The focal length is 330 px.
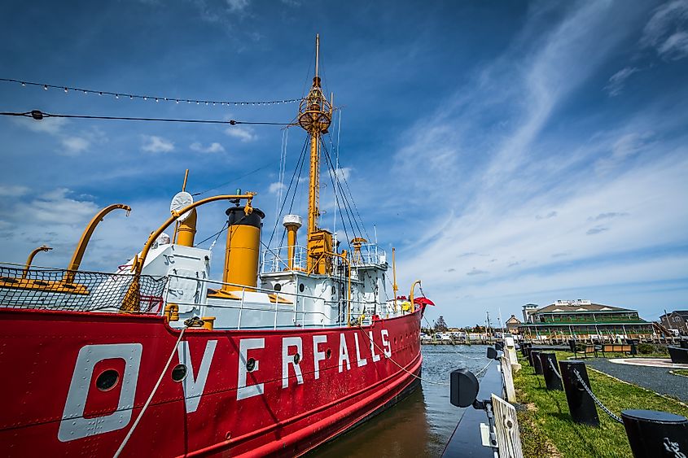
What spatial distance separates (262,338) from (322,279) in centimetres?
657

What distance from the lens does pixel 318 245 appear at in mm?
14711

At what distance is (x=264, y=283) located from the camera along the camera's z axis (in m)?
14.0

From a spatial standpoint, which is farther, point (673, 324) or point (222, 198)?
point (673, 324)

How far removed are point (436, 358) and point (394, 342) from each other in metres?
27.3

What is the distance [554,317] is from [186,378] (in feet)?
224

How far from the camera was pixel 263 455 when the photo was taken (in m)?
6.77

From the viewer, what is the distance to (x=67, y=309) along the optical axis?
5156 millimetres

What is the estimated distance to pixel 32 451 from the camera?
4.08 meters

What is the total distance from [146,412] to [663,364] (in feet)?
70.8

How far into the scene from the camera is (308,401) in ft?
27.7

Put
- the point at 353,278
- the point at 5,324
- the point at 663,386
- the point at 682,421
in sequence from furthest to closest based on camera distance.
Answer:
the point at 353,278
the point at 663,386
the point at 5,324
the point at 682,421

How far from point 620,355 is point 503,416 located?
2611cm

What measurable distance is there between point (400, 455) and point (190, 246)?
8378mm

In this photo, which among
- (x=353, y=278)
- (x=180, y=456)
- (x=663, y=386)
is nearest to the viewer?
(x=180, y=456)

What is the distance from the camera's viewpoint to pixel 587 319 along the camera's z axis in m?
55.9

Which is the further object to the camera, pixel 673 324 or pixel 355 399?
pixel 673 324

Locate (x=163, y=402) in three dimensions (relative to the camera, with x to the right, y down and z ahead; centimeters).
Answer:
(-294, 282, 539)

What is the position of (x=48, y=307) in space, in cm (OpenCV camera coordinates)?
(-454, 120, 509)

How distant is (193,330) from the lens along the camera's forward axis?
602 centimetres

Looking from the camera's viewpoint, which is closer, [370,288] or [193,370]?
[193,370]

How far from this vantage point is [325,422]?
348 inches

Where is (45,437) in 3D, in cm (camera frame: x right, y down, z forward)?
(-378, 264, 420)
